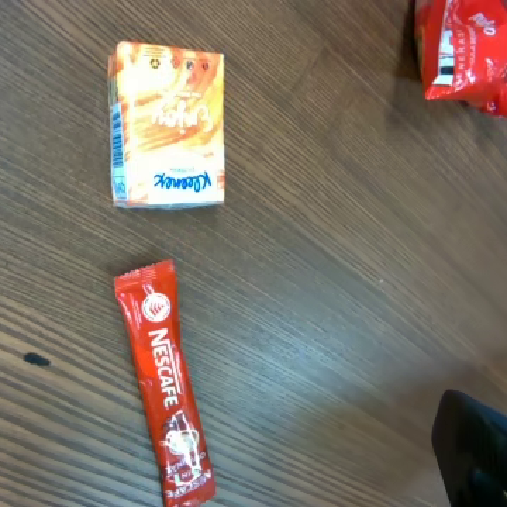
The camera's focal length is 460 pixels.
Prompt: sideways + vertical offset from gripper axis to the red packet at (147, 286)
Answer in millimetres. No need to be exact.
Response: 30 millimetres left; 48 millimetres down

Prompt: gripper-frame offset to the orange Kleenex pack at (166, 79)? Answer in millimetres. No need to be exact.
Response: 18 millimetres left; 52 millimetres up; 156 millimetres forward

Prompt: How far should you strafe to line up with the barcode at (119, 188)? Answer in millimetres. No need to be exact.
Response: 42 millimetres left

